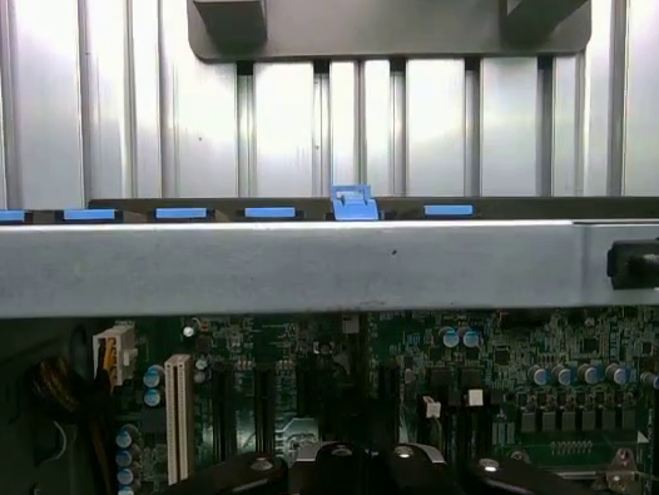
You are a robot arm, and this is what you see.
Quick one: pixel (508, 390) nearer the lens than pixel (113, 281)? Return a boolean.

False

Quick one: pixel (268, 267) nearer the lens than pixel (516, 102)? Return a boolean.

True

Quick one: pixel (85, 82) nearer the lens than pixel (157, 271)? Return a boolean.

False

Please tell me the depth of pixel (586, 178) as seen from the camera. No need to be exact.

0.26 metres

